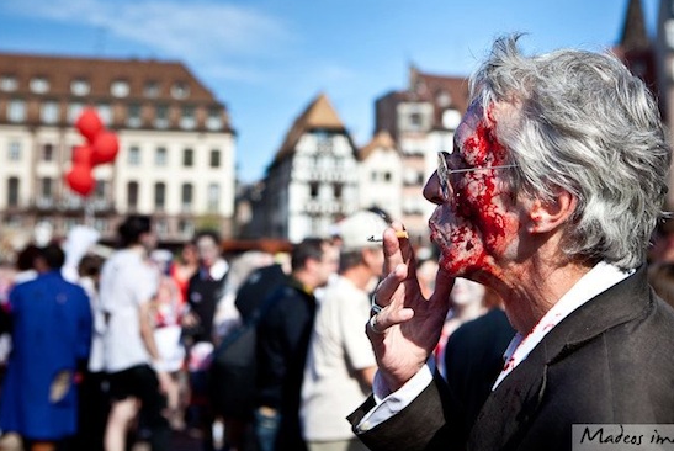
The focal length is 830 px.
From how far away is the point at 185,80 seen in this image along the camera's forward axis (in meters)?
67.4

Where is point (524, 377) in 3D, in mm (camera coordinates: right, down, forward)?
(337, 274, 1500)

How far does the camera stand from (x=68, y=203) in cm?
6175

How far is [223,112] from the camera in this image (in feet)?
219

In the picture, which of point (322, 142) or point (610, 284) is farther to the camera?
point (322, 142)

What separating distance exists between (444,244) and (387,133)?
198 feet

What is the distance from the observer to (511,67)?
1671mm

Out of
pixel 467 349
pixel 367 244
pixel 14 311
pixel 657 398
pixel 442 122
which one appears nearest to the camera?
pixel 657 398

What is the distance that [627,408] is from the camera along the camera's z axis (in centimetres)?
135

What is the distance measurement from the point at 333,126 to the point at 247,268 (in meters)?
55.0

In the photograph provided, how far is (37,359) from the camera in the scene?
6061mm

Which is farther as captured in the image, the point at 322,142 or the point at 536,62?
the point at 322,142

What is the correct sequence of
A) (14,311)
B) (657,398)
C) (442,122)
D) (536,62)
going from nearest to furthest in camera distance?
(657,398), (536,62), (14,311), (442,122)

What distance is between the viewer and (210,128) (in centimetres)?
6560

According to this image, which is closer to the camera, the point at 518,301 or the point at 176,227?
the point at 518,301

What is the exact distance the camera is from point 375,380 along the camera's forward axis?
2.03 meters

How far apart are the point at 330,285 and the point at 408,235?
2.61 metres

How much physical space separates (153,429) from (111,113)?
60771mm

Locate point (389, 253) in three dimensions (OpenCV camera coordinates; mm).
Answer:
(113, 59, 1770)

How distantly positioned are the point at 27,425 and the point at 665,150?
5501 mm

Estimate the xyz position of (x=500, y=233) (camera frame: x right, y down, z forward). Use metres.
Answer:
(0.33, 0.02, 1.67)

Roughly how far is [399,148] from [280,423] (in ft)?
184

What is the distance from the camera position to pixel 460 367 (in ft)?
8.08
